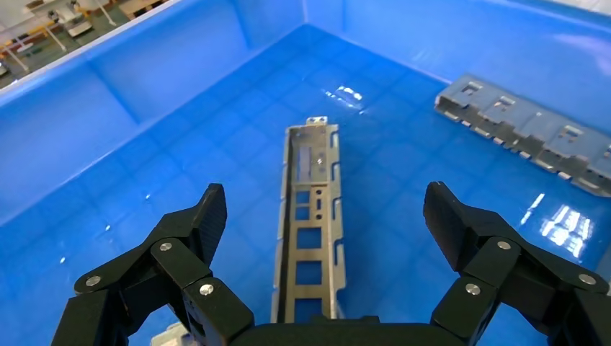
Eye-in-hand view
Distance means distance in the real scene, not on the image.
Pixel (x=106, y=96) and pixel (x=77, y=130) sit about 34 mm from each other.
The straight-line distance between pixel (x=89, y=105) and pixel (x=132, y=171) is 57 mm.
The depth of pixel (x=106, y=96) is 237 mm.
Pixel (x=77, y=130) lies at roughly 236 mm from the camera.
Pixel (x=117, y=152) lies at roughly 256 mm from the camera.
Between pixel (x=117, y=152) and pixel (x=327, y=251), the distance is 195 mm.
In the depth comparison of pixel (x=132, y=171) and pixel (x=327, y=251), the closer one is pixel (x=327, y=251).
